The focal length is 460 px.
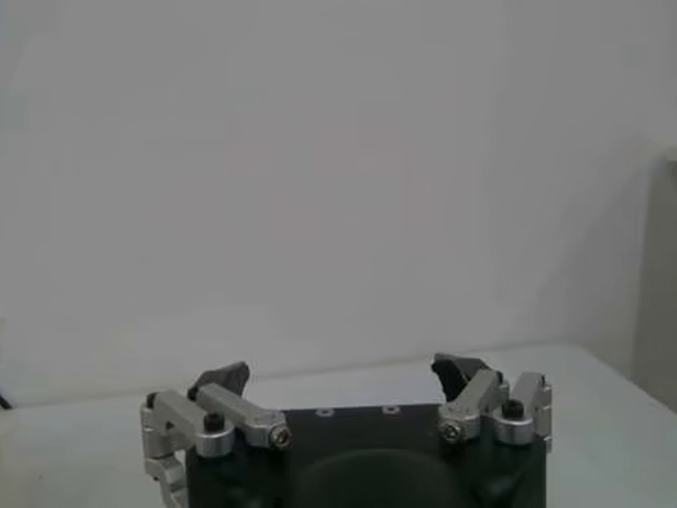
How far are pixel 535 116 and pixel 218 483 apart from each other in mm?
488

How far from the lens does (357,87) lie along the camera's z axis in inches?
19.12

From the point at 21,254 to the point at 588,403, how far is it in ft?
2.091

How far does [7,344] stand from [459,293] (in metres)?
0.570

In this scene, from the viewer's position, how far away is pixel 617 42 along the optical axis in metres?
0.477

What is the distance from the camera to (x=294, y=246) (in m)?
0.528

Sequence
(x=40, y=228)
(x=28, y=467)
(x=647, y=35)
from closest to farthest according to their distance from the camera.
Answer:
(x=28, y=467)
(x=647, y=35)
(x=40, y=228)

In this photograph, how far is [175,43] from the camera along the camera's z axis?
0.475m

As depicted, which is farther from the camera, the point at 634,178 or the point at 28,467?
the point at 634,178

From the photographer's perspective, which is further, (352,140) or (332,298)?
(332,298)

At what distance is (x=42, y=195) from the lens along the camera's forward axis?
1.675 feet

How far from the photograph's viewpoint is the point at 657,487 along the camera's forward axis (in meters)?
0.316

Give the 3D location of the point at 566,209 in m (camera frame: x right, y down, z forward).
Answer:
(0.254, -0.050, 0.518)

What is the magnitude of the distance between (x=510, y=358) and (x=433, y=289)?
0.120 metres

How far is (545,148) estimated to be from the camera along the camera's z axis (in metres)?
0.502

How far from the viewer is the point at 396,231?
20.63 inches

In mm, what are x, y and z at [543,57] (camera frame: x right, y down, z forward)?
(212, -203, 480)

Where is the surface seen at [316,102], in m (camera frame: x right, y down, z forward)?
(-0.024, -0.162, 0.489)

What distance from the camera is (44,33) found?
47.3 cm

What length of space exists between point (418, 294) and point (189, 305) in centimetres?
27.6

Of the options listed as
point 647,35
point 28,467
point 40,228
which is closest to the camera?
point 28,467

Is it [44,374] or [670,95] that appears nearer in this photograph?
[670,95]

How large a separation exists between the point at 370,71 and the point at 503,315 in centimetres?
31.9
